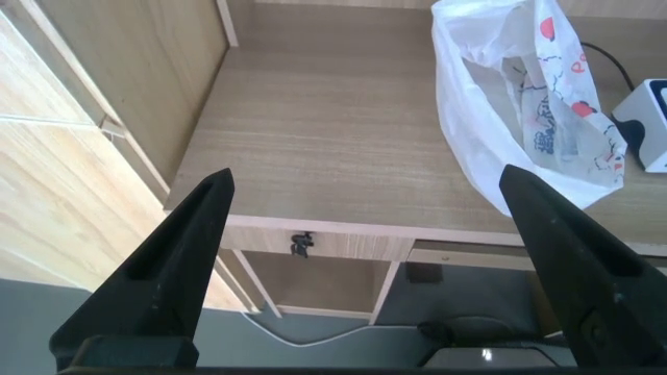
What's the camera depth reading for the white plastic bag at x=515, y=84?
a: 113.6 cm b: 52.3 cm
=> b
